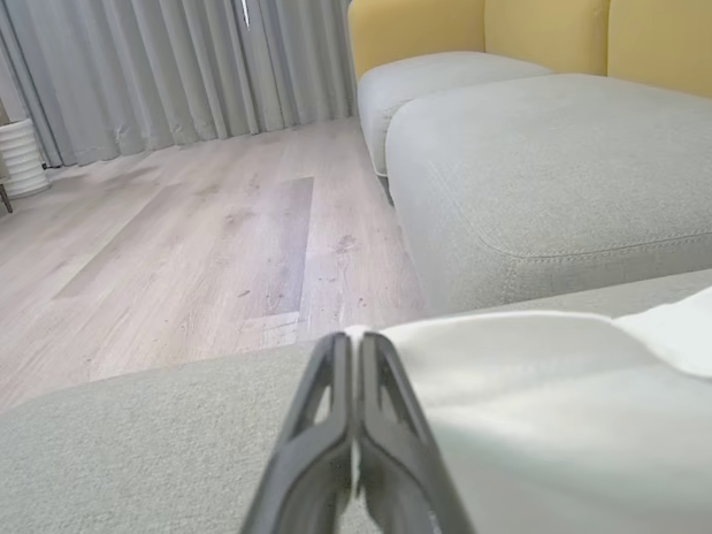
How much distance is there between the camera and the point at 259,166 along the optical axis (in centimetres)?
270.9

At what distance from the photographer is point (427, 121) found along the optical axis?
3.953 ft

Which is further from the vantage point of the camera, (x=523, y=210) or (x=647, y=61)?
(x=647, y=61)

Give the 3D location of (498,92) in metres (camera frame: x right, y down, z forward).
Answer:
(0.310, -0.377, 1.243)

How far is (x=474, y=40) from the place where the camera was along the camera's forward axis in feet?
8.561

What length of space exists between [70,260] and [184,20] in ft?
6.925

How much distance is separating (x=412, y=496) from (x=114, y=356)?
1.263 m

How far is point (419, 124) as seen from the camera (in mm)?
1228

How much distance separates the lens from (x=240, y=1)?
3377 mm

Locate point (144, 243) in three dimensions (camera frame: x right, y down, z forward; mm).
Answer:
(-712, -78, 1896)

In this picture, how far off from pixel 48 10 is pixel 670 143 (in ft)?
12.072

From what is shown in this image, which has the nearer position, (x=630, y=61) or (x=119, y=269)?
(x=630, y=61)

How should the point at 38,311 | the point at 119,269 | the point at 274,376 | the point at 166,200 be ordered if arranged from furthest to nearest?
the point at 166,200, the point at 119,269, the point at 38,311, the point at 274,376

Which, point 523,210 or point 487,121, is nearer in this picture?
point 523,210

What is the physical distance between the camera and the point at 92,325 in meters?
1.368

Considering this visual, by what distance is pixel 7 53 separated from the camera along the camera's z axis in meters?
3.403

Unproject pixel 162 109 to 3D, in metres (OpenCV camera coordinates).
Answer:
(-1.216, -0.987, 3.595)

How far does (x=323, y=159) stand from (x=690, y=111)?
1.903 meters

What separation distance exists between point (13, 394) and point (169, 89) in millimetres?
2829

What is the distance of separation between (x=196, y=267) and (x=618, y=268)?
4.225ft

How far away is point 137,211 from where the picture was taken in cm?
232.5

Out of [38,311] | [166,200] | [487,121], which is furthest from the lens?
[166,200]

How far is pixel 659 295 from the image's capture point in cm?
37.9
